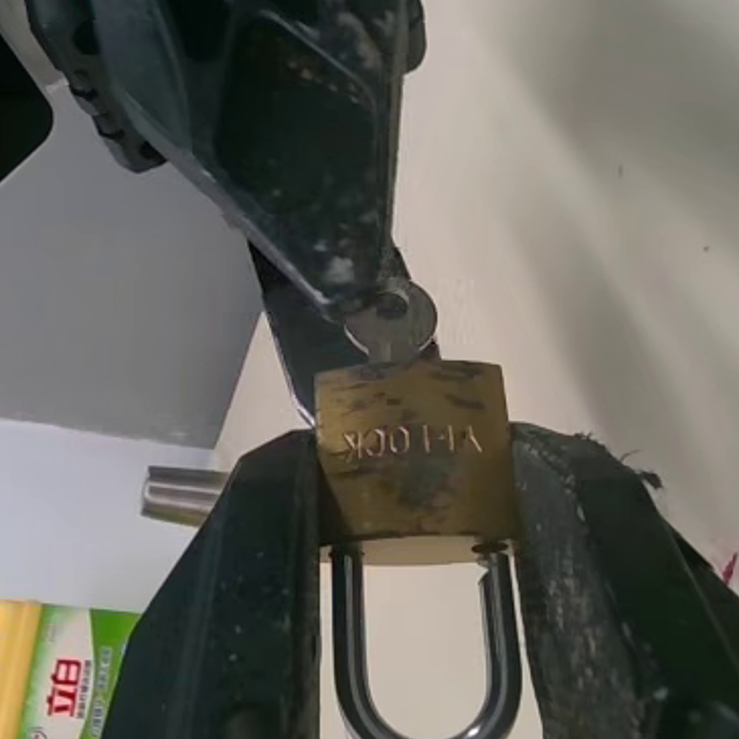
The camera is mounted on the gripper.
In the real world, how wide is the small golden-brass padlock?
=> Best guess: 2.2 centimetres.
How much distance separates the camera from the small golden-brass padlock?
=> Somewhere near 9.4 centimetres.
